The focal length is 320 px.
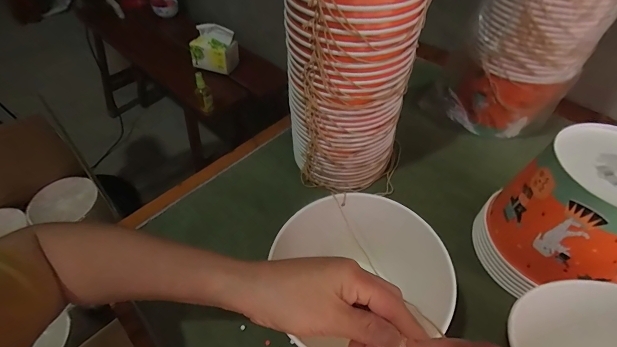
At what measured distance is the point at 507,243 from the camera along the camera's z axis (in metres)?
0.378

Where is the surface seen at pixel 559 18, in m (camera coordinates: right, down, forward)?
(0.322, -0.199, 0.408)

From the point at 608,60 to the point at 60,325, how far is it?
3.804 feet

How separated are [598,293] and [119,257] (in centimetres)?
41.5

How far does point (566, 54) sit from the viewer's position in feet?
1.428

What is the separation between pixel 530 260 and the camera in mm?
364

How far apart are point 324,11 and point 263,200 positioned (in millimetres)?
300

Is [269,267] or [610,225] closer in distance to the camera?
[269,267]

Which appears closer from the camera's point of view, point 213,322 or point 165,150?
point 213,322

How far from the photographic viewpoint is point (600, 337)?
29.1cm

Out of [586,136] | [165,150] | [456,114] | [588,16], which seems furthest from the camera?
[165,150]

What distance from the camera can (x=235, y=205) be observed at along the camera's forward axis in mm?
500

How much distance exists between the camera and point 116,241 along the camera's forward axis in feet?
0.878

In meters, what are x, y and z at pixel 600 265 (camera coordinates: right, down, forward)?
(0.293, 0.092, 0.320)

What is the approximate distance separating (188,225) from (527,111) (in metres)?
0.573

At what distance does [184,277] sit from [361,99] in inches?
10.84

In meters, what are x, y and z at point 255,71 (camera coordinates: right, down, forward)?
(-0.193, -0.375, 1.166)

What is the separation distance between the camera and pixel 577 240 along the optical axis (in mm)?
317

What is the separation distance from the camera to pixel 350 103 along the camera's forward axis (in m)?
0.389

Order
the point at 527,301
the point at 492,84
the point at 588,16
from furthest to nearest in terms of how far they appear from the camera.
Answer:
the point at 492,84
the point at 588,16
the point at 527,301

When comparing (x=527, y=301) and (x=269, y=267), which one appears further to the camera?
(x=527, y=301)

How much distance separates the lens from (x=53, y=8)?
6.714 ft

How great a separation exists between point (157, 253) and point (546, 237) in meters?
0.384
